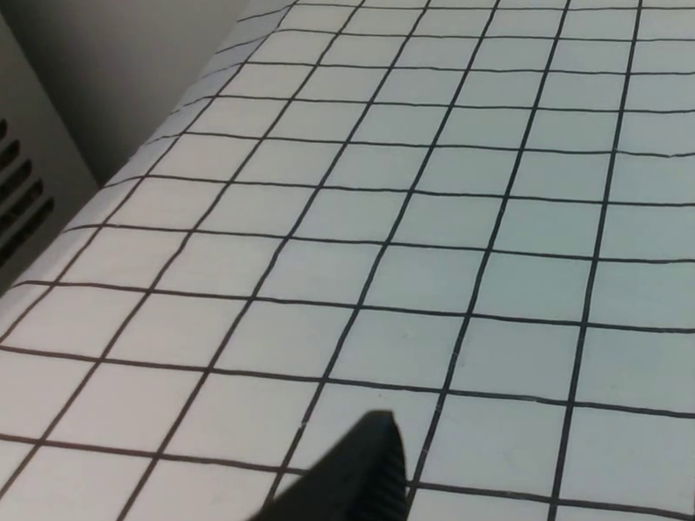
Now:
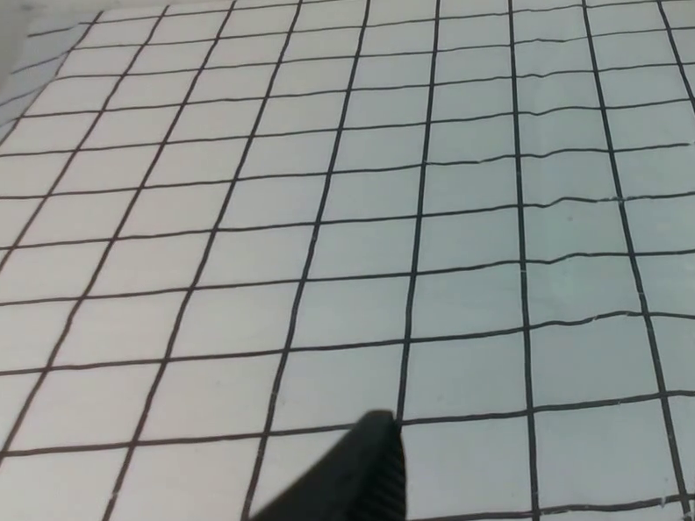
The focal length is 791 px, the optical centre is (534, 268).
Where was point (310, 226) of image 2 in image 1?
[498, 199]
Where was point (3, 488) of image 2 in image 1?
[205, 401]
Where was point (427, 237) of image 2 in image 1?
[611, 225]
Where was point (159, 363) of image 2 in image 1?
[352, 309]
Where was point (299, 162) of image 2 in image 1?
[493, 136]
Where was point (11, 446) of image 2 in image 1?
[216, 364]
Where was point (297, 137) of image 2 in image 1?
[494, 111]
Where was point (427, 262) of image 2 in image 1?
[610, 250]
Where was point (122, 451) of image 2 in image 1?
[313, 385]
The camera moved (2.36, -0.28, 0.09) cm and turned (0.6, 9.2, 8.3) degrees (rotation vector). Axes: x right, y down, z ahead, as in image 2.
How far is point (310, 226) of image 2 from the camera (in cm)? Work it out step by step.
Match in image 1: (498, 199)
Lens distortion: small
Without the rotation = (498, 199) rotated by (-0.6, -9.2, -8.3) degrees = (360, 221)
Shift in x = 360 - 310 = 50 px
Pixels from centre = 360 - 534 = -174 px
Depth = (focal length * move right - pixels from centre * move ahead) / shift = (791 * 2.36 - (-174) * 0.09) / 50 = (1866.76 - (-15.66)) / 50 = 1882.42 / 50 = 37.6 cm
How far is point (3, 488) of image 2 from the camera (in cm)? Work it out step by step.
Match in image 1: (205, 401)
Lens distortion: small
Without the rotation = (205, 401) rotated by (-0.6, -9.2, -8.3) degrees = (70, 481)
Shift in x = 70 - 3 = 67 px
Pixels from centre = 70 - 534 = -464 px
Depth = (focal length * move right - pixels from centre * move ahead) / shift = (791 * 2.36 - (-464) * 0.09) / 67 = (1866.76 - (-41.76)) / 67 = 1908.52 / 67 = 28.5 cm
